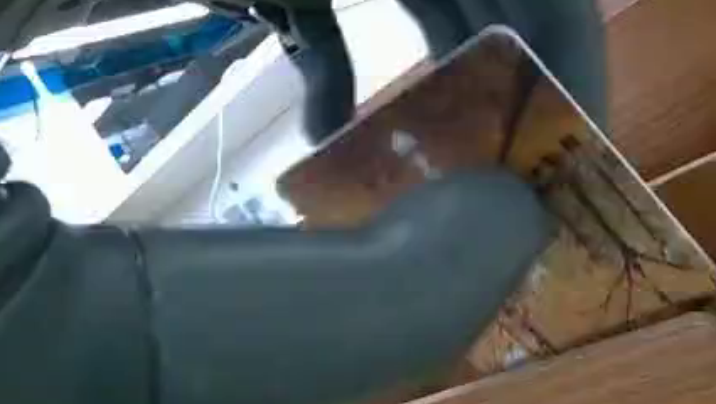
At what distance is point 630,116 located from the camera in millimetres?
210

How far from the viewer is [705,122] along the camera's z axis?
0.199m

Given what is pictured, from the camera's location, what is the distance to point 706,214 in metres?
0.130

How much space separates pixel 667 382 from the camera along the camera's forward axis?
108 millimetres

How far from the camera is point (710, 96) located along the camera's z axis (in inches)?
7.67

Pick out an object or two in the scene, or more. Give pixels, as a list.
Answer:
- brown patterned card (545, 189)

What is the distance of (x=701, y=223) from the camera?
13.1 centimetres
